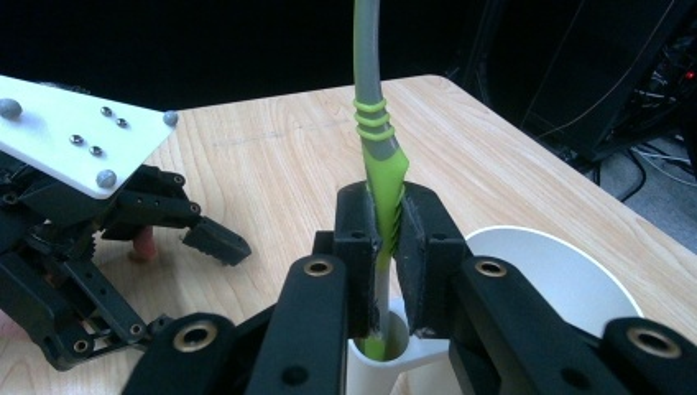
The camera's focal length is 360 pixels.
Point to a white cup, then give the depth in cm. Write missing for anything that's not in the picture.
[561, 274], 16.5 centimetres

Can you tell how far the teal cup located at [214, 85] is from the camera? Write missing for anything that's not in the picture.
missing

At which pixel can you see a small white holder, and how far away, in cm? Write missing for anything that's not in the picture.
[387, 364], 10.6 centimetres

